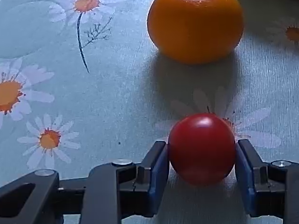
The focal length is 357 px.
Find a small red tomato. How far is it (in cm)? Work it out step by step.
Location: (201, 148)
Edge pixels: (201, 113), (201, 186)
Size in pixels = 186 - 113 = 73 px
Actual size ~ 3.1 cm
Depth = focal length * actual size / size in pixels = 357 * 3.1 / 73 = 15.2 cm
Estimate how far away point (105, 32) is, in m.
0.245
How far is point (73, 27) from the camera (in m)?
0.250
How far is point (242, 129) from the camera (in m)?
0.188
